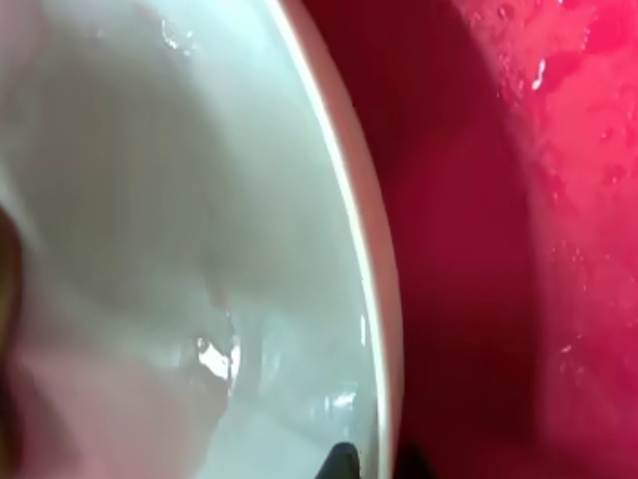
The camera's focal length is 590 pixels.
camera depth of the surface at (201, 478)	12.0 centimeters
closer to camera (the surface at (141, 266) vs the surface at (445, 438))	the surface at (445, 438)
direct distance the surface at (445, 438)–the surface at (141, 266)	6.4 centimeters
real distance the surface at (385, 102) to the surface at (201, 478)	8.3 centimeters
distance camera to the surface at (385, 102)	9.0 centimeters
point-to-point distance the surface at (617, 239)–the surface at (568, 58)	2.5 centimeters
